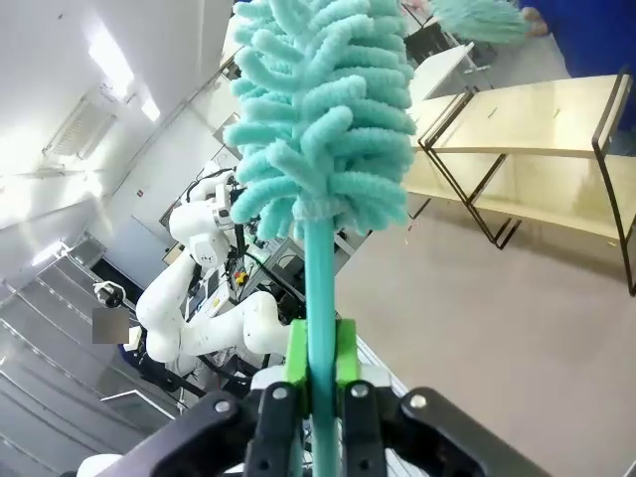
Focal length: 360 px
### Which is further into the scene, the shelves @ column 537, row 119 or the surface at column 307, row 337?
the shelves @ column 537, row 119

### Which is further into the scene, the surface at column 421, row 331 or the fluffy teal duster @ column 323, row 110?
the surface at column 421, row 331

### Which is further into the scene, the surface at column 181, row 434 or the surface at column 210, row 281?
the surface at column 210, row 281

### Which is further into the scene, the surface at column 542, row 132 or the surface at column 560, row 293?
the surface at column 560, row 293

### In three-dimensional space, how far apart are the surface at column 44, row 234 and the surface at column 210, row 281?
around 234.9 cm

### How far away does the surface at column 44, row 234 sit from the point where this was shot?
around 342.3 cm

